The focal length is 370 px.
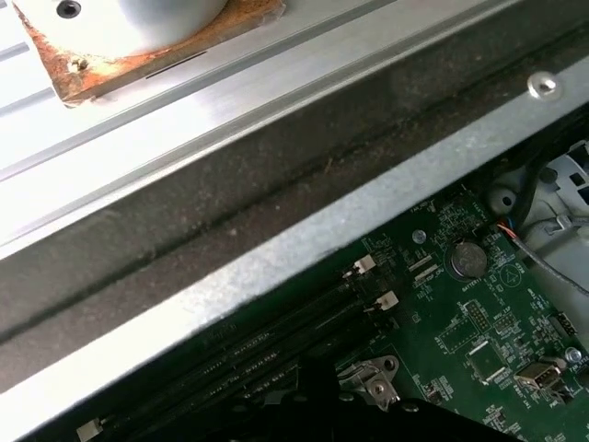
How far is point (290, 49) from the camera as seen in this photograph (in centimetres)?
24.8

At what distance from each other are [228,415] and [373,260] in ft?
0.399

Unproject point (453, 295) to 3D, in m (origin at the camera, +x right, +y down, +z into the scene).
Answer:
(0.085, 0.038, 0.196)

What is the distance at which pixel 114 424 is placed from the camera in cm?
16.4

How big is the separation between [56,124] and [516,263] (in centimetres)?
28.7

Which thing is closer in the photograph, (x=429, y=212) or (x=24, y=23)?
(x=429, y=212)

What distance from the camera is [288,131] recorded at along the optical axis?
4.6cm

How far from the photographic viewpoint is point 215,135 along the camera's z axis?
0.756 feet

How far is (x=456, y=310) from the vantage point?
0.635ft

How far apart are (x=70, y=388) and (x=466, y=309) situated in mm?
196

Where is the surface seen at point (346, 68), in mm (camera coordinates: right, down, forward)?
(35, -107, 247)

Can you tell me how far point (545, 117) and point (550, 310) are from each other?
189 mm

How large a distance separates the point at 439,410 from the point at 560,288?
6.43 inches

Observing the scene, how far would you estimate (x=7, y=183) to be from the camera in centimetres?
21.5

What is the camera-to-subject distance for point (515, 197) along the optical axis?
226 mm

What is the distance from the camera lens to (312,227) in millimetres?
45

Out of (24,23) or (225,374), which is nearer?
(225,374)

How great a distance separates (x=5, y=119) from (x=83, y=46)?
0.216 feet

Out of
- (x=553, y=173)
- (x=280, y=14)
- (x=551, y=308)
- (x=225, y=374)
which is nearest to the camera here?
(x=225, y=374)

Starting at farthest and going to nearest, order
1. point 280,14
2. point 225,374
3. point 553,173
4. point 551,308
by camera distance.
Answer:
point 280,14 > point 553,173 > point 551,308 > point 225,374

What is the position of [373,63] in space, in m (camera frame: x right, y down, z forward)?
(0.054, -0.112, 0.249)

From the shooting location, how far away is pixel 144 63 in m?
0.230

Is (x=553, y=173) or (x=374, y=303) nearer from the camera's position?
(x=374, y=303)
